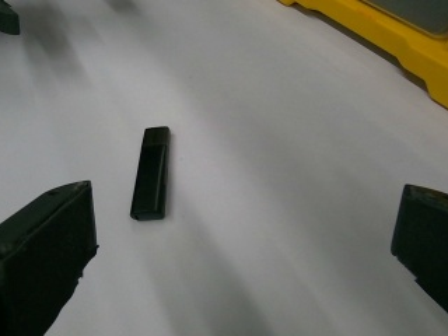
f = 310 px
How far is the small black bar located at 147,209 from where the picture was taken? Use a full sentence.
Seen from the camera, the small black bar located at 147,209 lies at a depth of 0.160 metres.
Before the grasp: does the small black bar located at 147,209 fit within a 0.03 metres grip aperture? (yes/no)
yes
